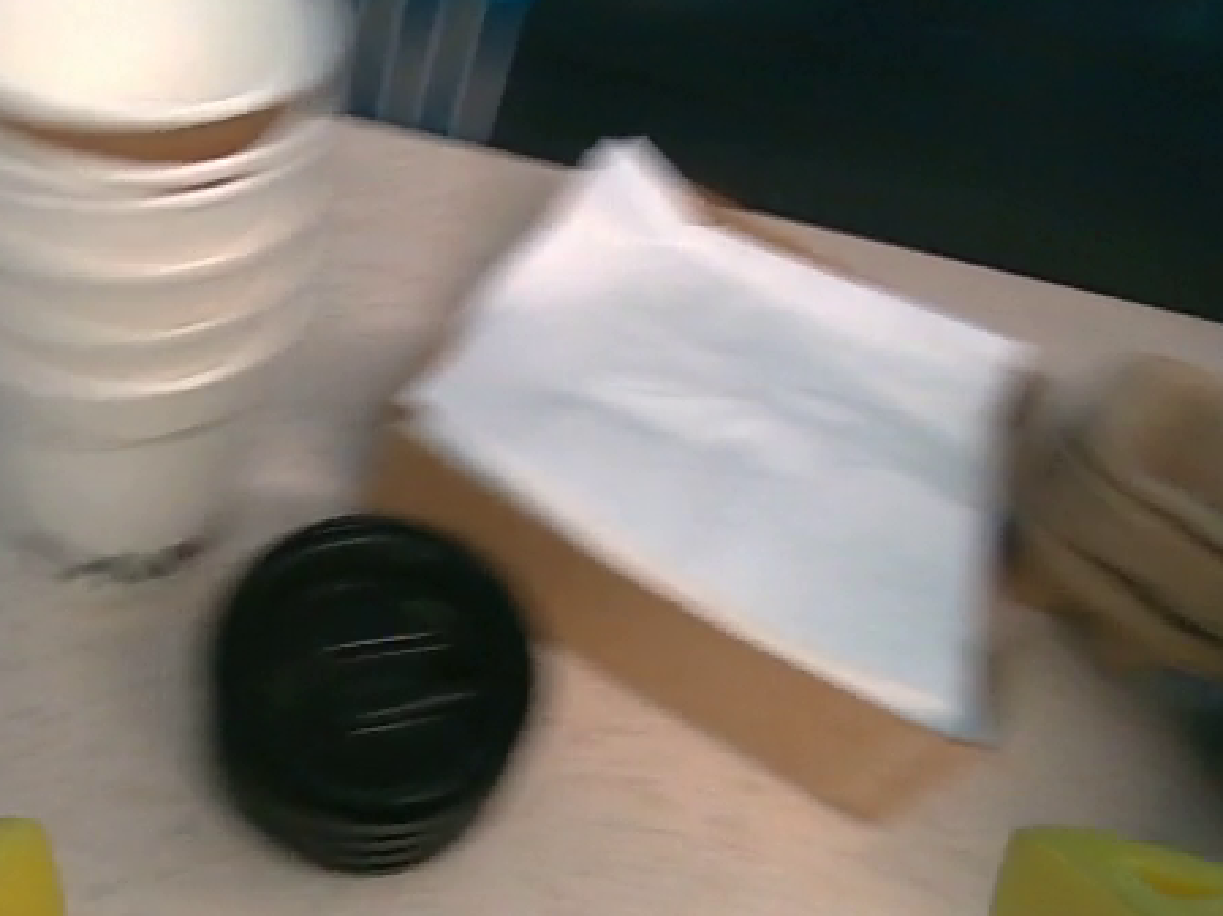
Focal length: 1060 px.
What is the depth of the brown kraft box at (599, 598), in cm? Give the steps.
True size ≈ 19.6 cm
Endpoints: (375, 468), (925, 789)
Size in the image = √((925 − 375)² + (789 − 468)²) = 637 px
Distance from the camera = focal length × true size ÷ size in the image = 1060 × 19.6 ÷ 637 = 32.6 cm
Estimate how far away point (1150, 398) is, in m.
0.410
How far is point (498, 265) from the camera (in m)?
0.483
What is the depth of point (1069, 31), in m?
0.507
